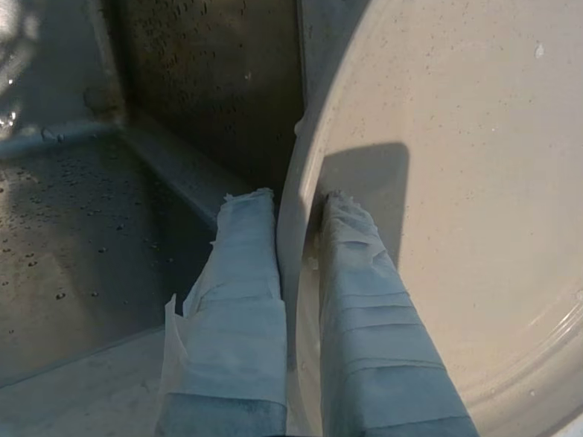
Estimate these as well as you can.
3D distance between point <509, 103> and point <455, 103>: 2 cm.
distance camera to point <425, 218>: 16 cm.
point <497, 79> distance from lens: 15 cm.
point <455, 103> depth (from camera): 15 cm.
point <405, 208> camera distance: 16 cm.
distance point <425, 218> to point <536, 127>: 5 cm.
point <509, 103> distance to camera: 16 cm.
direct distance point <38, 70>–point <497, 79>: 28 cm.
